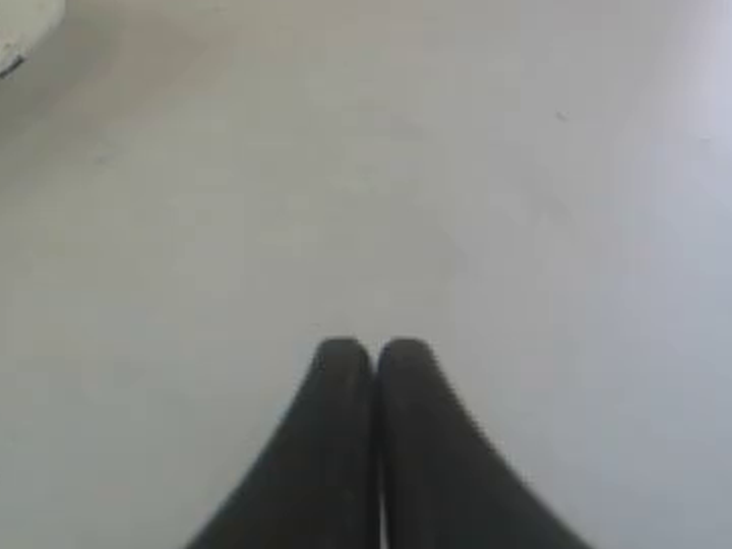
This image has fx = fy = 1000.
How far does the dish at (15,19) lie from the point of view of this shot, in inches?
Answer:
17.0
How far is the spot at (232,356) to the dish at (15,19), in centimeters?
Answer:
20.9
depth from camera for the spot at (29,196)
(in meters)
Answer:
0.374
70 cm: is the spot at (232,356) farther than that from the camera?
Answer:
no
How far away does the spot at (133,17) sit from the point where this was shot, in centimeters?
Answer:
47.5
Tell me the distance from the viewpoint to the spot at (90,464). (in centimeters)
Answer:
29.2
